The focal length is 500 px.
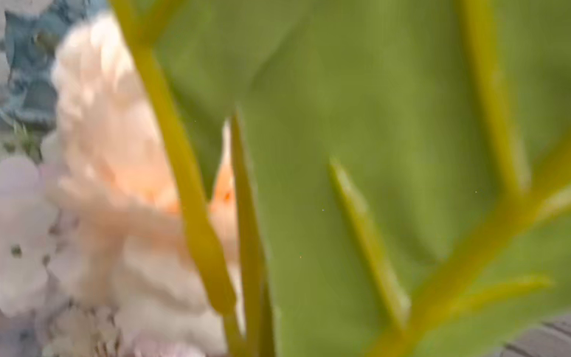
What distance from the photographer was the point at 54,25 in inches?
12.32

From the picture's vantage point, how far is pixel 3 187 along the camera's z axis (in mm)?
207

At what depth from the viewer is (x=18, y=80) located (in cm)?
30.1

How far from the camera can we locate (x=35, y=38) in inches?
12.23

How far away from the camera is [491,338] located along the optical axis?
66 millimetres

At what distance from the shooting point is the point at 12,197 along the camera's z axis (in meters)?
0.199

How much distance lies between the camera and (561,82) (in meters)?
0.053

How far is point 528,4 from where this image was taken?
5.2 cm

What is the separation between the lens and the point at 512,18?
53mm
